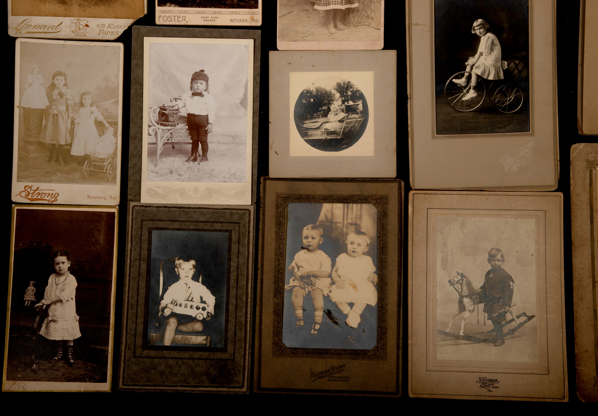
Going straight from the antique cabinet card at (329,287) to the black and white photograph at (60,299) covers 27 cm.
The sepia photograph at (331,276) and the cardboard photo mount at (273,296) sit about 6 cm from each other.
The real-world distance between the round photograph at (331,114) and point (526,118) is approximately 19 cm.
Taking depth into account, point (50,196) and point (486,210) are 44 cm apart.
